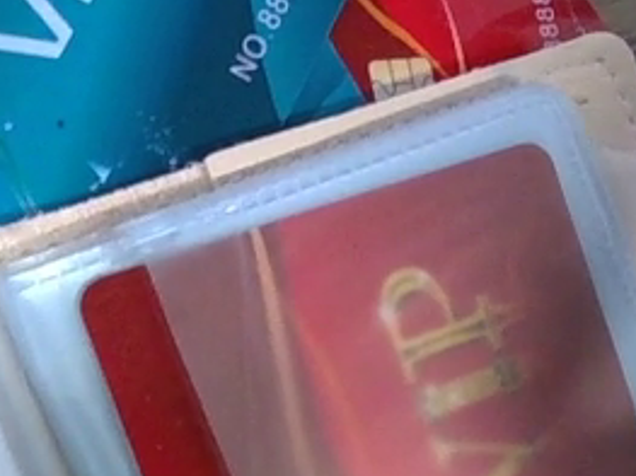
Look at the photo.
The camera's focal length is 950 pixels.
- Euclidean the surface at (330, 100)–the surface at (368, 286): 2.6 centimetres.
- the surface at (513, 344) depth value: 10.2 centimetres.
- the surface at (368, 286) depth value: 9.9 centimetres.
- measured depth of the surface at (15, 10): 10.5 centimetres.
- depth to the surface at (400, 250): 10.1 centimetres.
